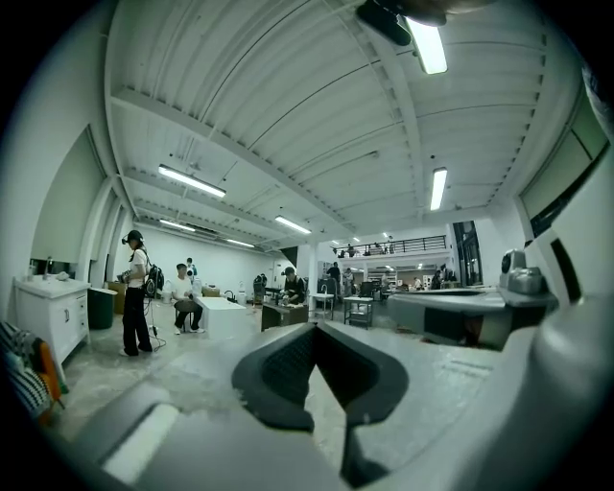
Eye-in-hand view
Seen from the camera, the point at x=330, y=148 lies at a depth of 5 ft.
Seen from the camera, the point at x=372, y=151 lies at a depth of 5 ft.
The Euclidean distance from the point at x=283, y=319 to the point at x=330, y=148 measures 9 ft.
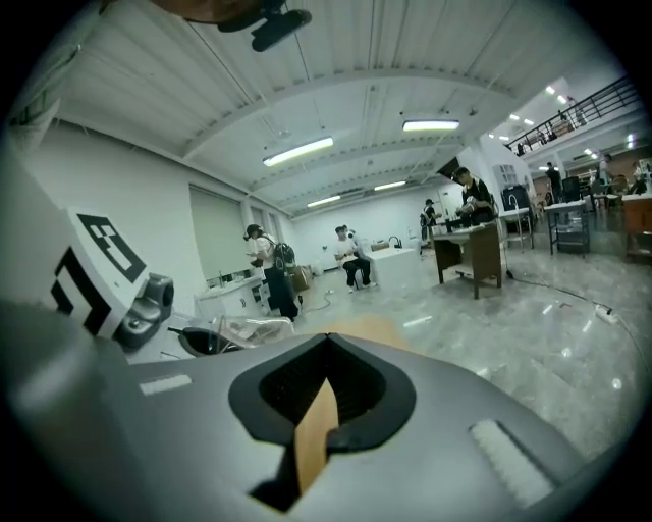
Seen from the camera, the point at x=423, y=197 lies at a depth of 13 ft.
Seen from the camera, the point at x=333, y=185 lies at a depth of 14 ft.
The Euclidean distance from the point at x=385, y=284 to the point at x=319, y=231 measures 9 ft.
